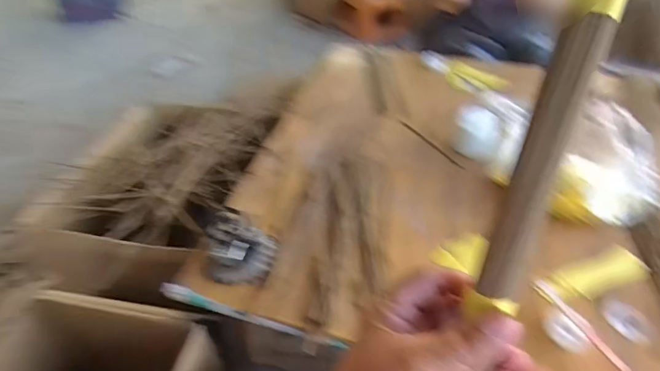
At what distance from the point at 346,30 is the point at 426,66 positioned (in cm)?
150.9

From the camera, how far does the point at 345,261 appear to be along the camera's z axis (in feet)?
1.765

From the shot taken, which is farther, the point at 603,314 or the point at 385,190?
the point at 385,190

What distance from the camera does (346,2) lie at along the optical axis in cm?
221.2

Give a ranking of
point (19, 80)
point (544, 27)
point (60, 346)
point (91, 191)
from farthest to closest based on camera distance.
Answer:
point (19, 80)
point (544, 27)
point (91, 191)
point (60, 346)

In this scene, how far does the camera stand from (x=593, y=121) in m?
0.655

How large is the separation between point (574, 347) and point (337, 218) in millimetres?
316

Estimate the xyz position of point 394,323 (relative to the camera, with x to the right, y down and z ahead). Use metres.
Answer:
(0.034, 0.074, 0.224)

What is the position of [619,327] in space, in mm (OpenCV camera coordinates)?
(331, 162, 480)

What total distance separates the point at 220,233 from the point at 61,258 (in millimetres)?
271

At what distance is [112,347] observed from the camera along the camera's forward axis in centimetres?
65.2

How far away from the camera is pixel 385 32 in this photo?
2051 millimetres

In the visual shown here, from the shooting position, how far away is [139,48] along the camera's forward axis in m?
2.474

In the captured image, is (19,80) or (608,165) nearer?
(608,165)

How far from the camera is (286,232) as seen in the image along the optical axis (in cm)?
58.4

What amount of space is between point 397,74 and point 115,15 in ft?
6.871

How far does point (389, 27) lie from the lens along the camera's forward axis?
2069 mm

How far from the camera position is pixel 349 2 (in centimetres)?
220.1

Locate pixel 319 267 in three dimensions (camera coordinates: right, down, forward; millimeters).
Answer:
(-14, 103, 528)

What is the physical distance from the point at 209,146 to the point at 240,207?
0.231m

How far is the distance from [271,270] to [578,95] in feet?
1.367

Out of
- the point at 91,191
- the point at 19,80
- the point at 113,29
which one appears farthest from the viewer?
the point at 113,29

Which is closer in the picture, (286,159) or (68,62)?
(286,159)
